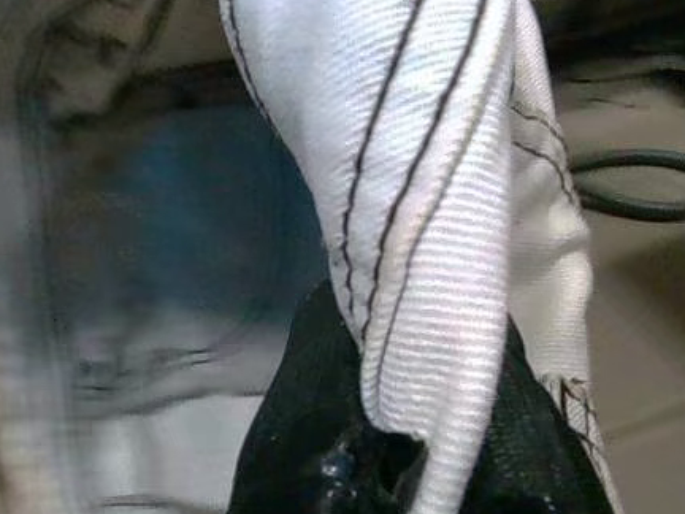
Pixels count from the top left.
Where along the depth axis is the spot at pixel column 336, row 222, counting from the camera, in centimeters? 6 cm
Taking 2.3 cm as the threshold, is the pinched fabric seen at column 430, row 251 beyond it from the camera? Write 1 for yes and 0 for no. 1
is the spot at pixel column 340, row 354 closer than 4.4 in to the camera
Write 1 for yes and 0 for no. 1
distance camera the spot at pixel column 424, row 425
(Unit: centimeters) 6 cm
